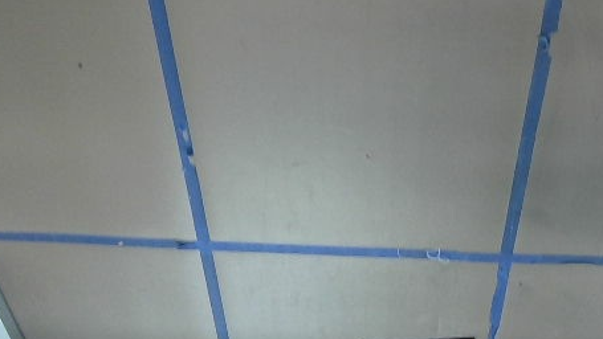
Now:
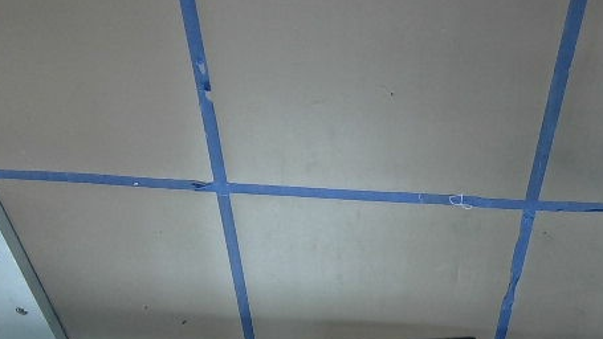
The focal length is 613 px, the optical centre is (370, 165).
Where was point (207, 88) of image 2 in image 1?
[190, 153]
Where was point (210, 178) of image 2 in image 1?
[193, 236]
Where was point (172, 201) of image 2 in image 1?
[156, 260]
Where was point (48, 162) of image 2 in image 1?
[34, 223]
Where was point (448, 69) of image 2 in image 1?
[421, 132]
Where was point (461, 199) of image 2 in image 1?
[439, 253]
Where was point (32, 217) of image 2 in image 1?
[17, 277]
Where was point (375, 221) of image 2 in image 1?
[356, 276]
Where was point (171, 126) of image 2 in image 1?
[155, 188]
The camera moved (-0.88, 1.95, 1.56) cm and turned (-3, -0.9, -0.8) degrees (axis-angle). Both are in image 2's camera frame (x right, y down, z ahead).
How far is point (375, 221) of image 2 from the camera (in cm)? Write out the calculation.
Same point in image 1: (356, 276)
Lens distortion: small
Without the rotation = (356, 276) rotated by (3, 0.9, 0.8) degrees = (364, 243)
Parallax in y = 243 - 221 = 22 px
Pixels from centre = 243 - 165 = 78 px
Depth = (focal length * move down - pixels from centre * move ahead) / parallax = (613 * 1.95 - 78 * 1.56) / 22 = (1195.35 - 121.68) / 22 = 1073.67 / 22 = 48.8 cm
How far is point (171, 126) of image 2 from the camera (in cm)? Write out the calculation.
Same point in image 1: (155, 188)
Lens distortion: small
Without the rotation = (155, 188) rotated by (3, 0.9, 0.8) degrees = (166, 153)
Parallax in y = 153 - 126 = 27 px
Pixels from centre = 153 - 165 = -12 px
Depth = (focal length * move down - pixels from centre * move ahead) / parallax = (613 * 1.95 - (-12) * 1.56) / 27 = (1195.35 - (-18.72)) / 27 = 1214.07 / 27 = 45.0 cm
